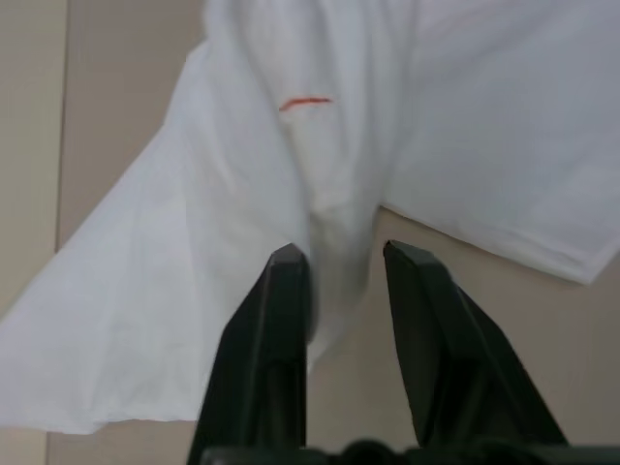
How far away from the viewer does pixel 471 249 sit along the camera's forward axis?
0.567 feet

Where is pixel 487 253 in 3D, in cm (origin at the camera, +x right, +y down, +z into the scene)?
(8.0, 0.9, 17.1)

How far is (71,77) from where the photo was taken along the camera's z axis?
260mm

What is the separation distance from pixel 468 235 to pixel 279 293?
0.393ft

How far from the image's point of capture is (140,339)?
0.194 meters

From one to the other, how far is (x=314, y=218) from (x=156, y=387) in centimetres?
14.3

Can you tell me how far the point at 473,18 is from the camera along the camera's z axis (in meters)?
0.179

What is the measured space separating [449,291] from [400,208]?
10.1cm

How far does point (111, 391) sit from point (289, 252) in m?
0.159

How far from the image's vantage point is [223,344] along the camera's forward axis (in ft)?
0.219

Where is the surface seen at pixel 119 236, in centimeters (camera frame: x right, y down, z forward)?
(-9.6, 0.2, 19.5)

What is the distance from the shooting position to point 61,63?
0.264 m

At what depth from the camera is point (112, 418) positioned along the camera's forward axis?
0.622ft

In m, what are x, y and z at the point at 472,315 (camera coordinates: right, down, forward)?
(0.029, 0.015, 0.069)

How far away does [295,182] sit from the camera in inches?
4.04

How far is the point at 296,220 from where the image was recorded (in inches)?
3.96

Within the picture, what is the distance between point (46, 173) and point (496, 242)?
0.268m
